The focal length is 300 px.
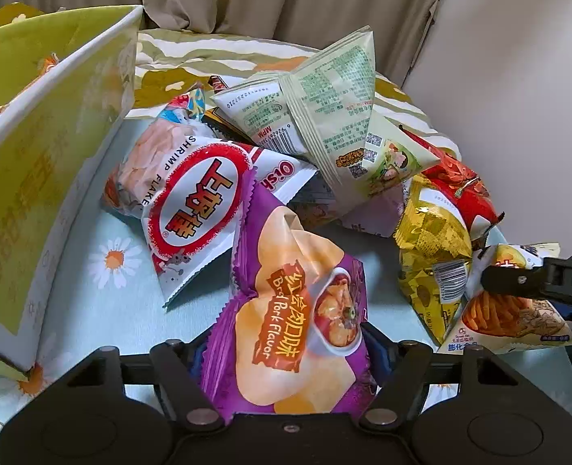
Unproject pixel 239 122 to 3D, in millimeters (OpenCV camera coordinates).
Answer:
(-29, -69, 178)

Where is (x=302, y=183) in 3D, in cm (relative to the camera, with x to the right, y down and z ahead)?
(0.9, -2.7, 16.4)

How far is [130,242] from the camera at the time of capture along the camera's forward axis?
0.636ft

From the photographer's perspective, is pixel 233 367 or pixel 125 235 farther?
pixel 125 235

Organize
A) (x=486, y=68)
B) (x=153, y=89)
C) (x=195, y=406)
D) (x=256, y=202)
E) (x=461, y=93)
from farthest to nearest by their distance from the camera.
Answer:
(x=461, y=93) > (x=486, y=68) > (x=153, y=89) > (x=256, y=202) > (x=195, y=406)

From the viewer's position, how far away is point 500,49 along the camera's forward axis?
2.350 ft

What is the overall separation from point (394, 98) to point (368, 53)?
3.117ft

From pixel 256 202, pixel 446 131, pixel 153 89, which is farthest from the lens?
pixel 446 131

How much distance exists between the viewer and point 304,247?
0.12 m

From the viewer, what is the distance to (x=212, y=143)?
154mm

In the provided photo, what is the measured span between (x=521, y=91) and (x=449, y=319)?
3.117ft

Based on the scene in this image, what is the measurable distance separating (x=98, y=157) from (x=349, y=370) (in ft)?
0.81

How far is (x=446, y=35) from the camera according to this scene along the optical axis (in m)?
0.98

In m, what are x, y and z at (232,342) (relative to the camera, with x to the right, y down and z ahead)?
(-0.019, 0.039, 0.103)

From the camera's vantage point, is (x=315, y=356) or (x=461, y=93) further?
(x=461, y=93)

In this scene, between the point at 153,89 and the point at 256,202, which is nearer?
the point at 256,202

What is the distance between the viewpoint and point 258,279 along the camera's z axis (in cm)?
11.5

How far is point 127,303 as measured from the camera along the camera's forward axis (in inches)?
6.62

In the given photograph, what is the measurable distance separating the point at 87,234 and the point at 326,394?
7.64 inches

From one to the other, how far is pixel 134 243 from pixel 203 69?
0.77 metres

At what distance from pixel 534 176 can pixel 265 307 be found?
0.94 metres

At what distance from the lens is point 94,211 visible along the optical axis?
0.20 m

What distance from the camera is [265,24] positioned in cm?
111.5
